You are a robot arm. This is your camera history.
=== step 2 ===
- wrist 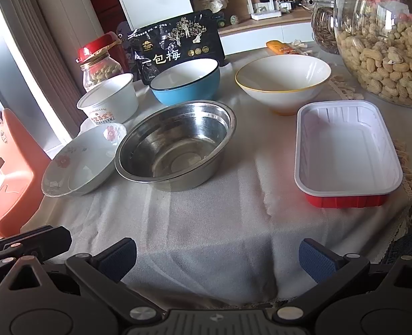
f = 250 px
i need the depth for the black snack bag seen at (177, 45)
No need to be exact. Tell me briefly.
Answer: Roughly 599 millimetres from the viewpoint.
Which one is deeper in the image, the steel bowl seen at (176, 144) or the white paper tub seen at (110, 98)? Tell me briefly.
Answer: Probably the white paper tub.
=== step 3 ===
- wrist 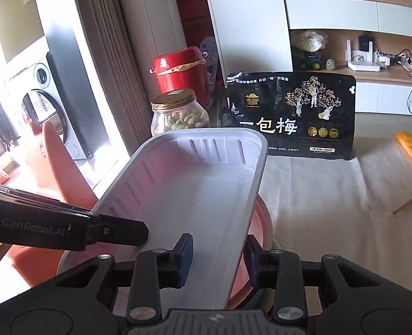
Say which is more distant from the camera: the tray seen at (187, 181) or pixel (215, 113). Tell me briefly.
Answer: Pixel (215, 113) is further.
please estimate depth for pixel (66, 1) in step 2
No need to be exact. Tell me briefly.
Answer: Depth: 1192 millimetres.
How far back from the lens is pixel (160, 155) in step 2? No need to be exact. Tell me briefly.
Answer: It's about 391 millimetres away.
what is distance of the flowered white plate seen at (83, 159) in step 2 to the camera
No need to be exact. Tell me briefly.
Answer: Roughly 457 millimetres.
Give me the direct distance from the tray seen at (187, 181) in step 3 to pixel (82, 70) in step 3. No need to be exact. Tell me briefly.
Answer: About 1425 millimetres apart.
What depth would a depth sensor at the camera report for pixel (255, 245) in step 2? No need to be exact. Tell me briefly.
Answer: About 251 millimetres from the camera.
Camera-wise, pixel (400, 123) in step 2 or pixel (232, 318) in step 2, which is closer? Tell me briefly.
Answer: Going with pixel (232, 318) in step 2.
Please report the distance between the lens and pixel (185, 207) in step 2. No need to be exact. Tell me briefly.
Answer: Its depth is about 304 millimetres.
